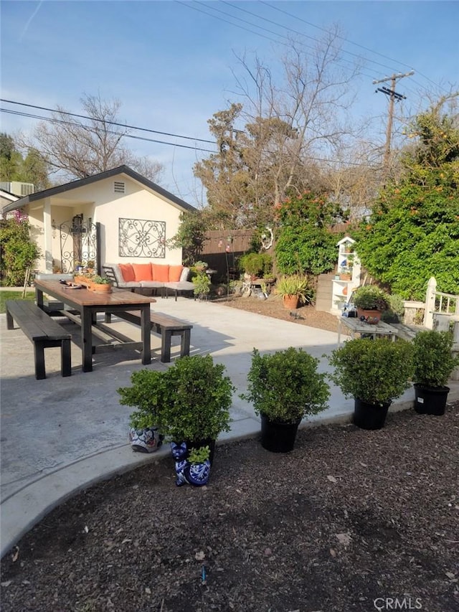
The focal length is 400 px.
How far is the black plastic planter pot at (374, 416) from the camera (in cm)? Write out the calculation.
Edge pixels: (353, 413), (386, 417)
Actual span ≈ 26.6 cm
Span in the image = √((386 - 353)² + (417 - 413)²) = 33 px
Depth = focal length × actual span / span in the image = 400 × 26.6 / 33 = 322.4 cm
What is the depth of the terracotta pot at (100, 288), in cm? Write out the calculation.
Edge pixels: (88, 287), (111, 289)
Actual span ≈ 30.0 cm
Span in the image = √((111 - 88)² + (289 - 287)²) = 23 px
Depth = focal length × actual span / span in the image = 400 × 30.0 / 23 = 521.7 cm
